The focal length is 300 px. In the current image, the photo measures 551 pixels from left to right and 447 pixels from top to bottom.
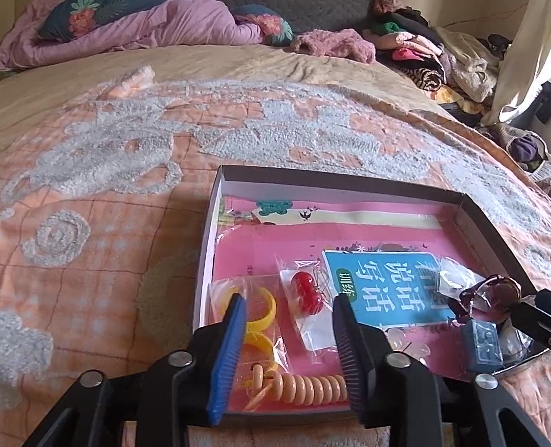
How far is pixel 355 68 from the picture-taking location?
3.580 feet

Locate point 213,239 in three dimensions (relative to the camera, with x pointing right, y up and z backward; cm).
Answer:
(-5.2, -1.3, -24.9)

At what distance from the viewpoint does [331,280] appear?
23.6 centimetres

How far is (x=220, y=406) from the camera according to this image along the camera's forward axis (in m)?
0.063

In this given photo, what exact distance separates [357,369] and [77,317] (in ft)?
0.671

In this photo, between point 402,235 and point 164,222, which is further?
point 402,235

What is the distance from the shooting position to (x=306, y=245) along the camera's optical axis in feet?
0.885

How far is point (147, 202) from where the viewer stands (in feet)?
0.927

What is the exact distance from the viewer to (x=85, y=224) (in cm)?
24.7

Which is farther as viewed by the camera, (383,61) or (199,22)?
(383,61)

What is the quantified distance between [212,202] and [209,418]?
206 mm

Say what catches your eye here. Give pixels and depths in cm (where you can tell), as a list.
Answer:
- orange coil hair tie (312, 387)
- purple quilt (132, 30): 102.7 cm
- shallow cardboard box (336, 177): 30.9 cm
- small blue case (481, 344): 17.5 cm

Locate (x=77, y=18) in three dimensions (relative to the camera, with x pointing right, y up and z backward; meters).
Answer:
(-0.845, 0.872, -0.845)

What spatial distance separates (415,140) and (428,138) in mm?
52

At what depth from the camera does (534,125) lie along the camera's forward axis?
1.311 m

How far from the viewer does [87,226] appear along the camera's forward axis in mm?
246

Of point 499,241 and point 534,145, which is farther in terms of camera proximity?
point 534,145

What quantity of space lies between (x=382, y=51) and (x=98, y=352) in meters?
1.837
